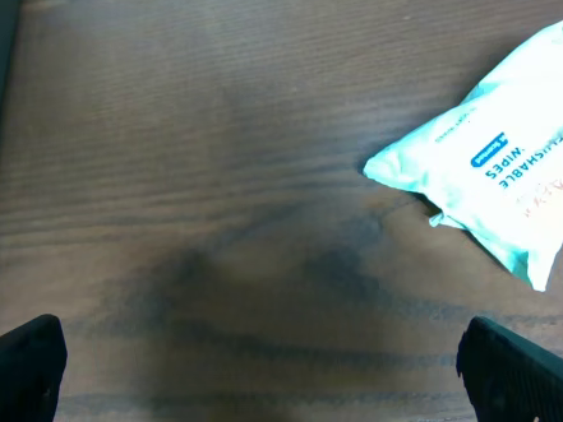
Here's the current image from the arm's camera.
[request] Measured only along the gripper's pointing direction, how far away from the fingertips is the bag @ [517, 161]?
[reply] 7.7 centimeters in the pointing direction.
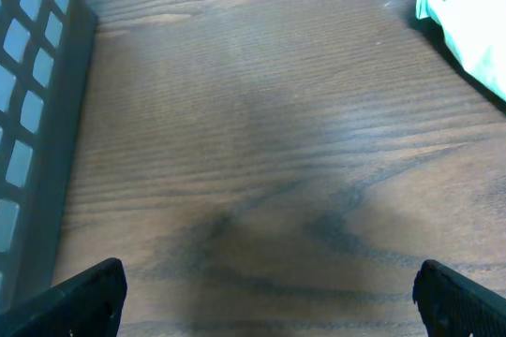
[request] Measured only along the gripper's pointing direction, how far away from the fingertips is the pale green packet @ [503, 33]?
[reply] 12.7 centimeters in the pointing direction.
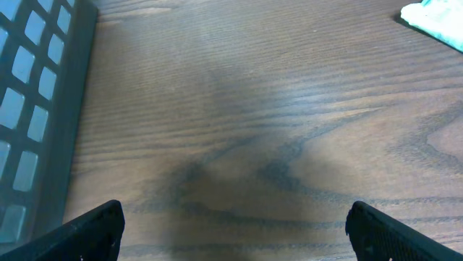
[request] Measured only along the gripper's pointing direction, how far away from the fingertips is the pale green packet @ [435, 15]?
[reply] 17.6 centimeters in the pointing direction.
